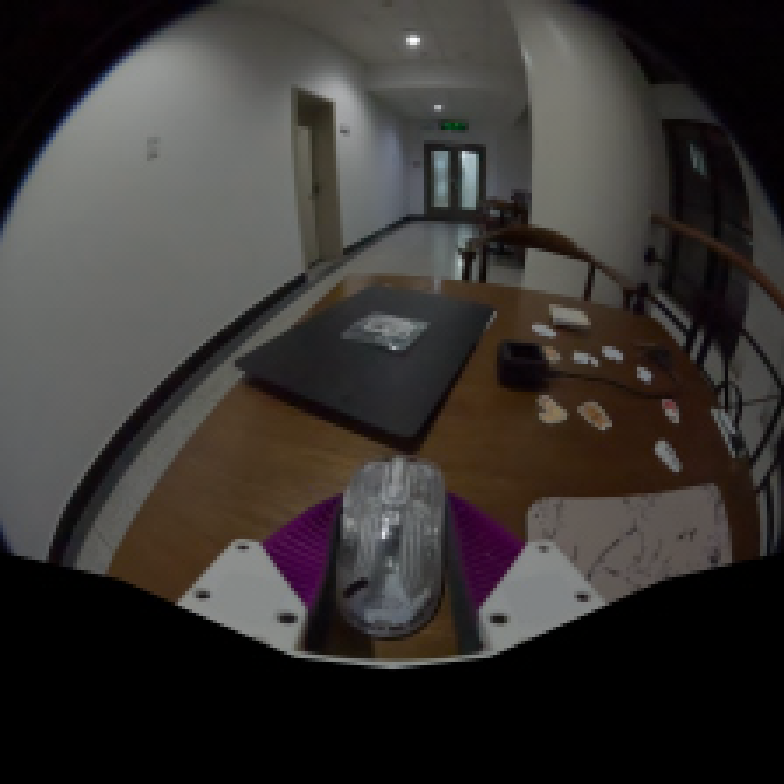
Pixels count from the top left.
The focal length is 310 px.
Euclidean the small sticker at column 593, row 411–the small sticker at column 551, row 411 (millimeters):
54
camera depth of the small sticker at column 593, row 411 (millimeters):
273
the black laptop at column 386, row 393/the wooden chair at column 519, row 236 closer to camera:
black laptop
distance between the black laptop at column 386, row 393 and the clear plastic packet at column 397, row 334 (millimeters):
117
